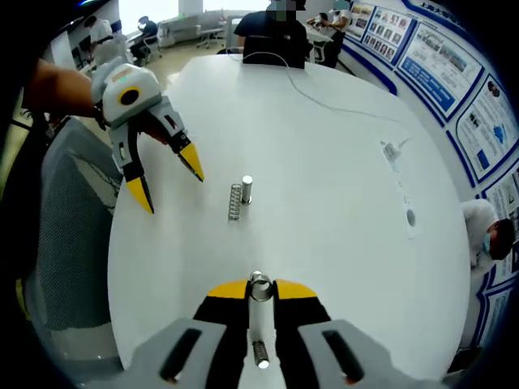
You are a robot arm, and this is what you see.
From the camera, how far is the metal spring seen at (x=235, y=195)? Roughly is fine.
25 cm, roughly.
